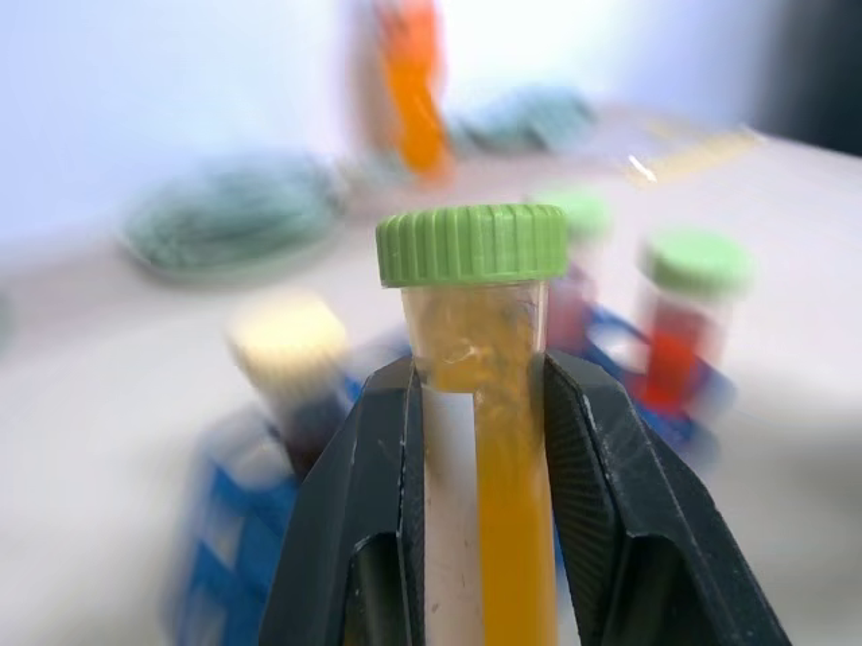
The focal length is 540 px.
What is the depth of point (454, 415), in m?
0.09
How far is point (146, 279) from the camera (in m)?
0.46
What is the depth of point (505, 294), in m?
0.09
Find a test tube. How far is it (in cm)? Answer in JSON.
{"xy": [695, 268], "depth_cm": 19.4}
